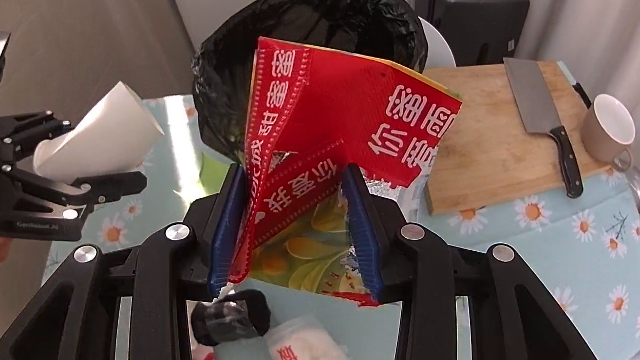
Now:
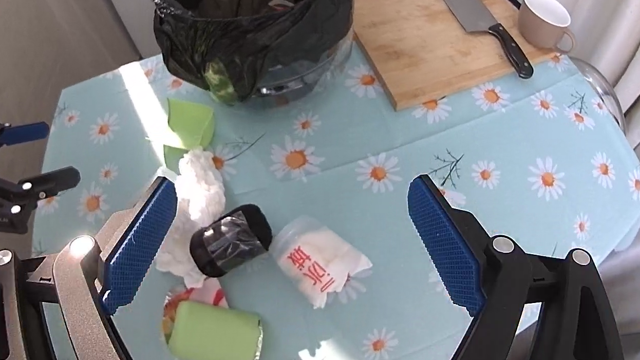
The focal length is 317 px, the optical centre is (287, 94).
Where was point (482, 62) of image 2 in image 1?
[534, 172]
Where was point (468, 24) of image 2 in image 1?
[529, 123]
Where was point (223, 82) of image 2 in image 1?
hidden
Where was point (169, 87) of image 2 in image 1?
hidden
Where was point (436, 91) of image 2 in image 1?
[479, 201]
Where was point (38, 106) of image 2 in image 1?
[82, 105]
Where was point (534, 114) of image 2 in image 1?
[571, 237]
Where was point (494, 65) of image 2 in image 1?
[545, 176]
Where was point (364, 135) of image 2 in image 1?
hidden
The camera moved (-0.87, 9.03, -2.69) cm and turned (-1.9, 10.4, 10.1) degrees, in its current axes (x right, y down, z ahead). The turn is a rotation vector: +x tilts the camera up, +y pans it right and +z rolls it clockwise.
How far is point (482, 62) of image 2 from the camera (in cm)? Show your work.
Same point in image 1: (534, 172)
Lens distortion: too large to triangulate
Depth by eye: about 42.5 cm
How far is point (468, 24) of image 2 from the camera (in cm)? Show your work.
Same point in image 1: (529, 123)
Lens distortion: too large to triangulate
Depth by eye: about 47.1 cm
